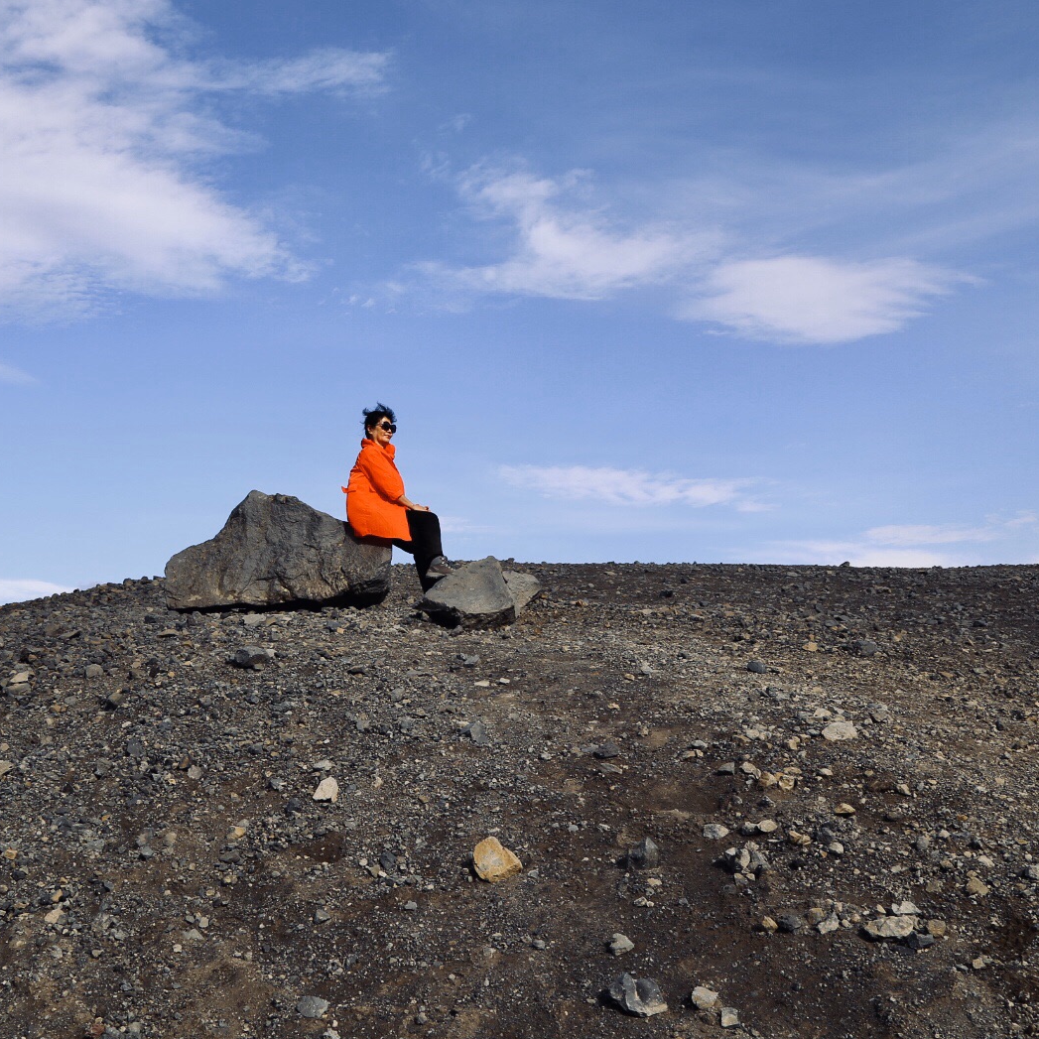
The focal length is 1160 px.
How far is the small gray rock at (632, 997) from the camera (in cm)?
739.1
